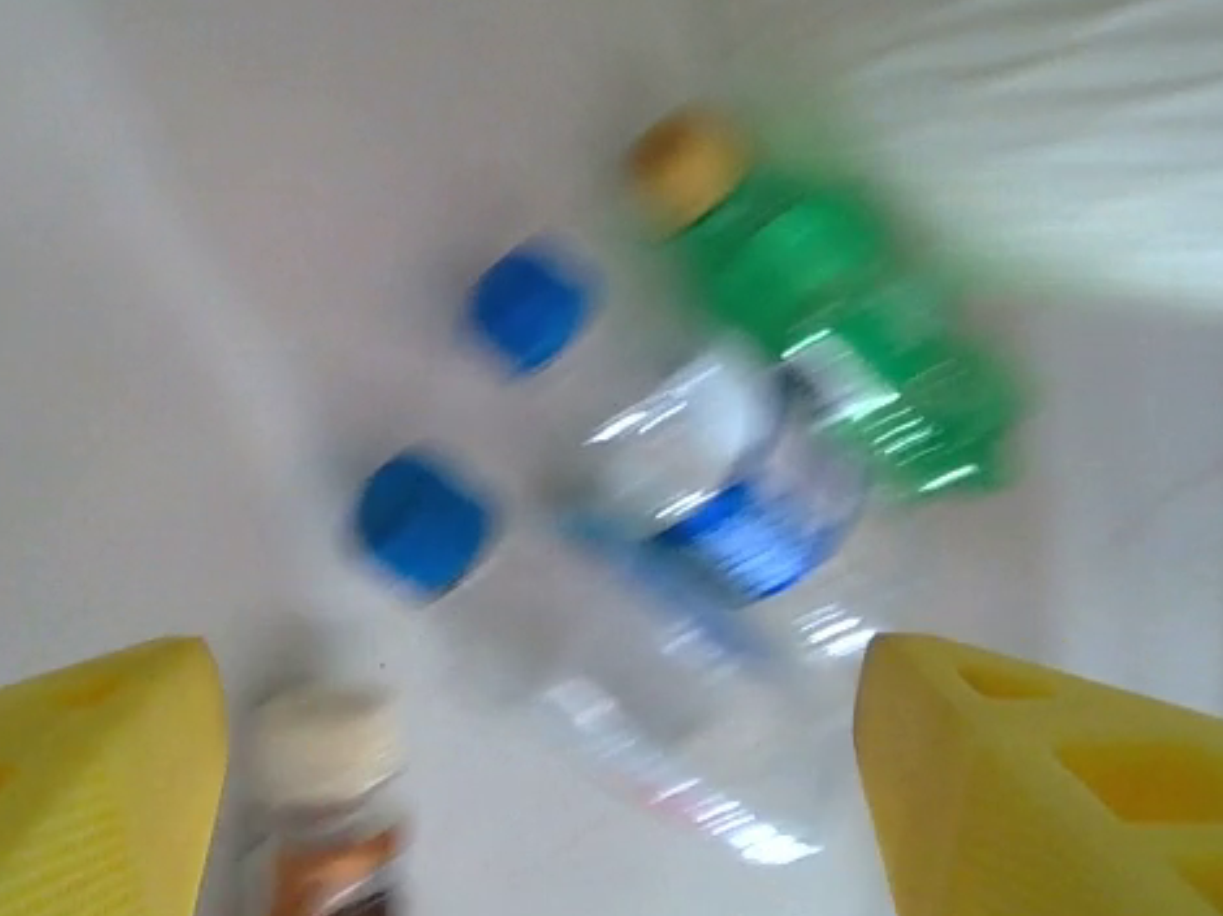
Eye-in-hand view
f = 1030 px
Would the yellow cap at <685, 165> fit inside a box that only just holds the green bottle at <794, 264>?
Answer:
yes
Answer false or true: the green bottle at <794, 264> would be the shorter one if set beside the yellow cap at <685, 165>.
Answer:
false
